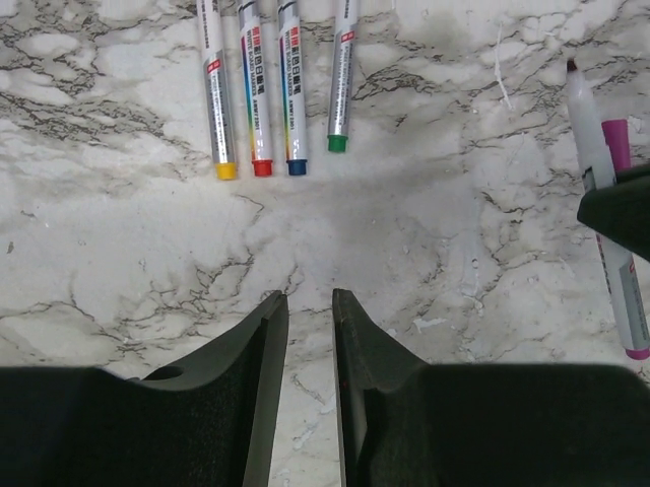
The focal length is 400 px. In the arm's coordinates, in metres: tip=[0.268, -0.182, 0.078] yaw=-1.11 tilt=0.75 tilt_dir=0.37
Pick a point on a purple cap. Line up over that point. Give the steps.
Purple cap: pixel (614, 129)
Spot straight below the gripper: (304, 268)
Gap right in the image ≈ 0.161 m
Gap up in the image ≈ 0.072 m
Image right, in the arm's axes = (cos(yaw), sin(yaw)) = (cos(-1.11), sin(-1.11)) = (0.445, -0.896)
Image up, in the arm's axes = (-sin(yaw), cos(yaw)) = (0.896, 0.445)
Move = gap right × image right + gap up × image up = 0.161 × (0.445, -0.896) + 0.072 × (0.896, 0.445) = (0.136, -0.112) m
Target = tip + move = (0.268, -0.182) + (0.136, -0.112) = (0.404, -0.294) m
Length of the move = √(0.136² + (-0.112)²) = 0.176 m
Lined up already (within 0.02 m)? 0.176 ≥ 0.02, so no
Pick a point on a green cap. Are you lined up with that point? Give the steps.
Green cap: pixel (337, 144)
Spot straight below the gripper: (304, 268)
Gap right in the image ≈ 0.017 m
Gap up in the image ≈ 0.063 m
Image right, in the arm's axes = (cos(yaw), sin(yaw)) = (cos(-1.11), sin(-1.11)) = (0.445, -0.896)
Image up, in the arm's axes = (-sin(yaw), cos(yaw)) = (0.896, 0.445)
Move = gap right × image right + gap up × image up = 0.017 × (0.445, -0.896) + 0.063 × (0.896, 0.445) = (0.064, 0.013) m
Target = tip + move = (0.268, -0.182) + (0.064, 0.013) = (0.332, -0.169) m
Length of the move = √(0.064² + 0.013²) = 0.065 m
Lined up (within 0.02 m)? 0.065 ≥ 0.02, so no
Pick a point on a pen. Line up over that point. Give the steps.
Pen: pixel (295, 58)
Spot straight below the gripper: (304, 268)
Gap right in the image ≈ -0.004 m
Gap up in the image ≈ 0.102 m
Image right, in the arm's axes = (cos(yaw), sin(yaw)) = (cos(-1.11), sin(-1.11)) = (0.445, -0.896)
Image up, in the arm's axes = (-sin(yaw), cos(yaw)) = (0.896, 0.445)
Move = gap right × image right + gap up × image up = -0.004 × (0.445, -0.896) + 0.102 × (0.896, 0.445) = (0.090, 0.049) m
Target = tip + move = (0.268, -0.182) + (0.090, 0.049) = (0.358, -0.133) m
Length of the move = √(0.090² + 0.049²) = 0.102 m
Lined up already (within 0.02 m)? 0.102 ≥ 0.02, so no
